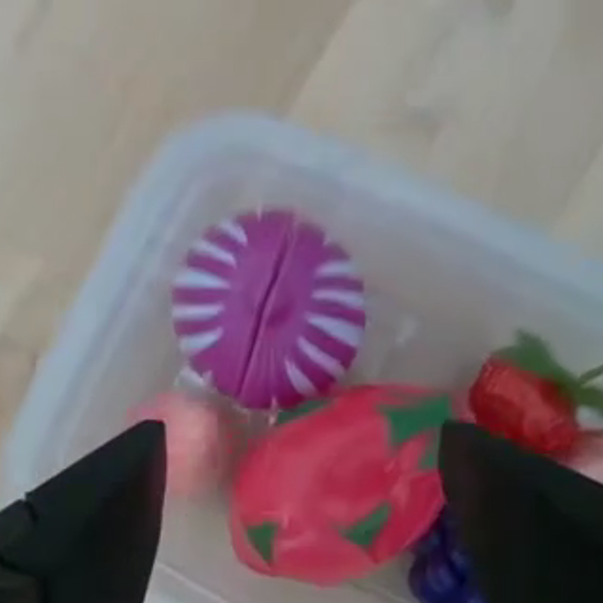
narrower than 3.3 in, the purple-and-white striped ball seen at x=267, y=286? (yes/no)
yes
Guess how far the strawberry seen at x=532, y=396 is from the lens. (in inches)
6
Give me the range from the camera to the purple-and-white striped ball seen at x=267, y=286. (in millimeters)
157
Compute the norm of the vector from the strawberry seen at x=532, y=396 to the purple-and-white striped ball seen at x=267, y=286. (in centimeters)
8
